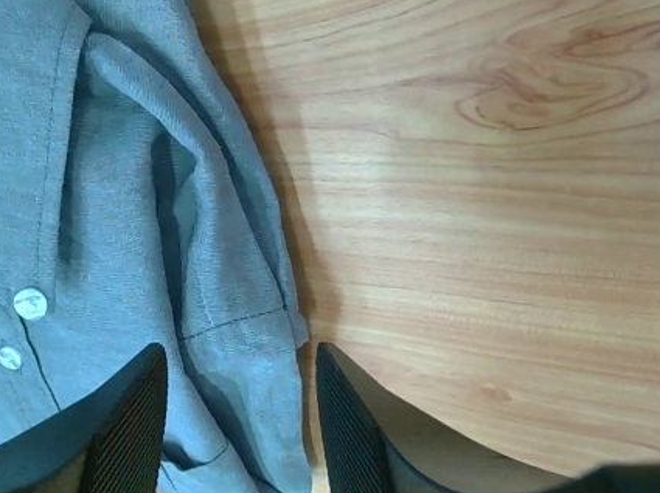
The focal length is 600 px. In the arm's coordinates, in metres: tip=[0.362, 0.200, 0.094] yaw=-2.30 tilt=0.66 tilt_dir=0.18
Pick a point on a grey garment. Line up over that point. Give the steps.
Grey garment: pixel (83, 168)
Spot straight below the gripper: (360, 249)
Error right in the picture: about -0.080 m
Error up in the picture: about 0.028 m
Picture right, in the arm's axes = (cos(yaw), sin(yaw)) = (cos(-2.30), sin(-2.30)) = (-0.666, -0.746)
Picture up, in the arm's axes = (-sin(yaw), cos(yaw)) = (0.746, -0.666)
Move = error right * picture right + error up * picture up = -0.080 * (-0.666, -0.746) + 0.028 * (0.746, -0.666) = (0.074, 0.041) m
Target = tip + move = (0.362, 0.200) + (0.074, 0.041) = (0.436, 0.241) m
Length of the move = sqrt(0.074^2 + 0.041^2) = 0.085 m
Lined up already (within 0.02 m)? 0.085 >= 0.02, so no
